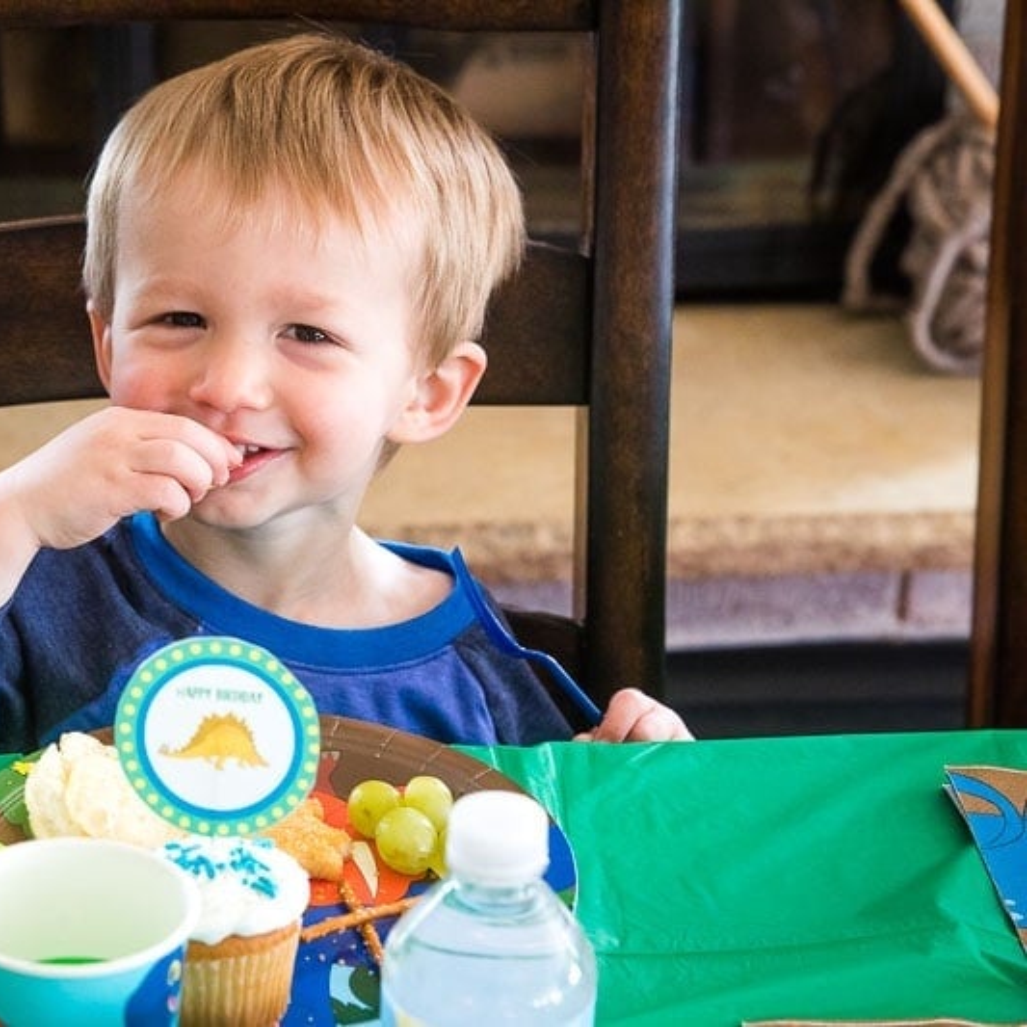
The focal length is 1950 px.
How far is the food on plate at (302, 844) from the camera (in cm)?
83.9
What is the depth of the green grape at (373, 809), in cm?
87.2
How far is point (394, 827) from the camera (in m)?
0.85
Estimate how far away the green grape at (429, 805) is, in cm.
86.3
